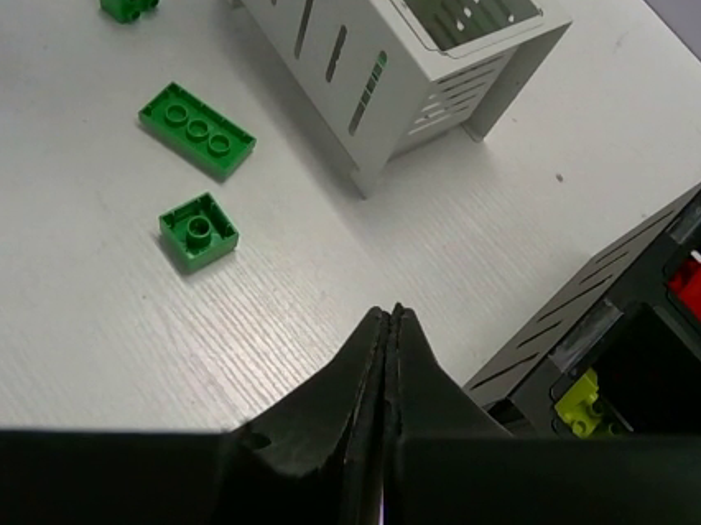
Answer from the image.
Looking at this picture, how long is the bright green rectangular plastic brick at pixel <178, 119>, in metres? 0.068 metres.
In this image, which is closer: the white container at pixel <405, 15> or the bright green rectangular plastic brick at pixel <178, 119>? The white container.
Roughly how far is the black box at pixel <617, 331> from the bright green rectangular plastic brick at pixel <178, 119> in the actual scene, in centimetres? 28.4 centimetres.
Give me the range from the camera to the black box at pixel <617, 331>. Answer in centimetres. 28.9 centimetres.
